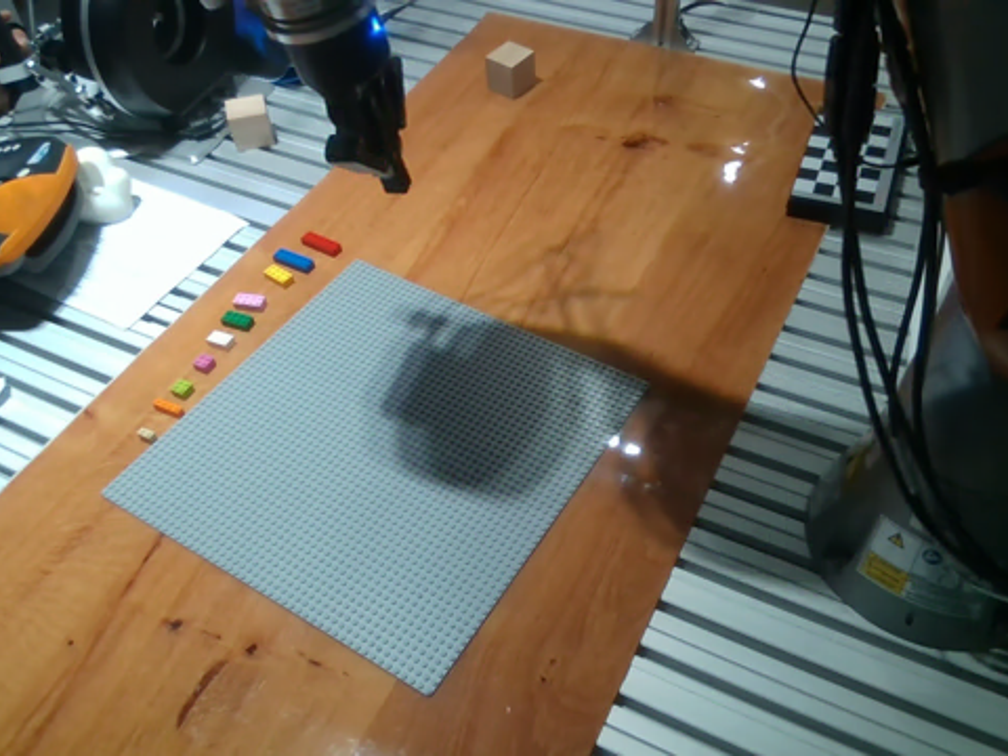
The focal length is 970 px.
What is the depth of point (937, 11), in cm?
47.3
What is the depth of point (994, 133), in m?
0.477
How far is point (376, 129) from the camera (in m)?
0.769
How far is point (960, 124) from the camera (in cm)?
49.0
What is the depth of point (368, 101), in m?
0.749
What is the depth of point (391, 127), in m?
0.798
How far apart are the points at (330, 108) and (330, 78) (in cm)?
2.8
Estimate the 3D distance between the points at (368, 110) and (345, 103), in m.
0.026
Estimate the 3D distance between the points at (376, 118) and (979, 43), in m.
0.450
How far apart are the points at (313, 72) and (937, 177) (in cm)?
43.9
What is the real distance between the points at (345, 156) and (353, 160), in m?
0.008
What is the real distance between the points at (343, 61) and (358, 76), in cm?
1.7
